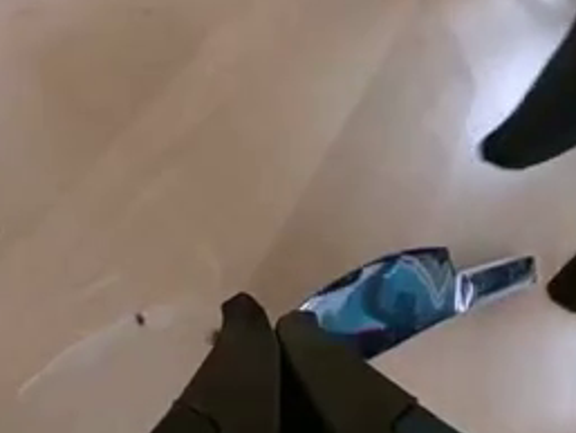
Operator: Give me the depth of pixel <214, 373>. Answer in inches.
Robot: 3.2 inches
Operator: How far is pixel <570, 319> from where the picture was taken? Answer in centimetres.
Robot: 35.1 centimetres
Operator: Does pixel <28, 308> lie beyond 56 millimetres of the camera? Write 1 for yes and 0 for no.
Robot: 1
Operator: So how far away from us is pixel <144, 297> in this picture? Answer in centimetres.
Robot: 14.3 centimetres
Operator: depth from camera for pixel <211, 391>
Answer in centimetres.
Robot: 7.6 centimetres
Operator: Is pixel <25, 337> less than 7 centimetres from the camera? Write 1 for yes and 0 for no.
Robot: 0
